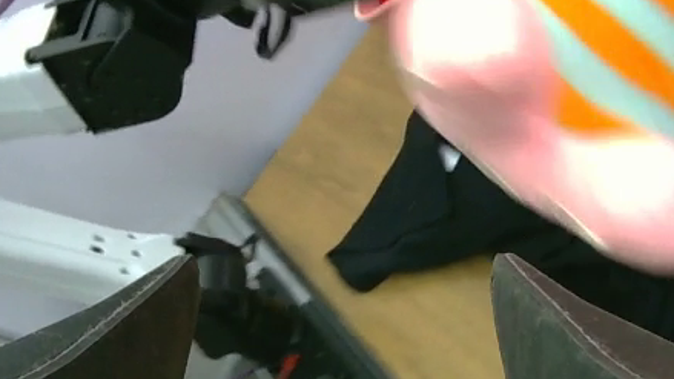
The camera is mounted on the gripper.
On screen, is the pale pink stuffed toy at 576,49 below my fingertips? no
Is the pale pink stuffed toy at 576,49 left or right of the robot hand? right
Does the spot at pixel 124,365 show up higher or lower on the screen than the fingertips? lower
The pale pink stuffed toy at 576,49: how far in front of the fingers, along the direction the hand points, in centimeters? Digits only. 3.8
